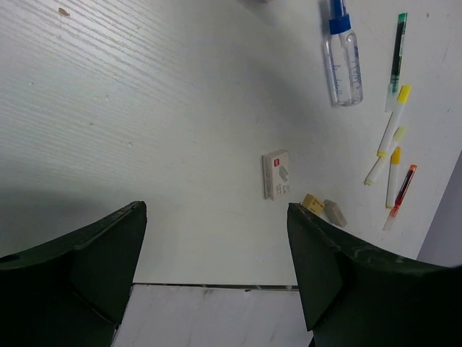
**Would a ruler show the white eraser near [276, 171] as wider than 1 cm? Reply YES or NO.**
YES.

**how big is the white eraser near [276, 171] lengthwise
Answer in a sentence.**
A ruler laid along the white eraser near [276, 171] would read about 5.6 cm.

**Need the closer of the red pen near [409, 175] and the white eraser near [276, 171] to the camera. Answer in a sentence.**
Looking at the red pen near [409, 175] and the white eraser near [276, 171], what sits nearer the lens is the white eraser.

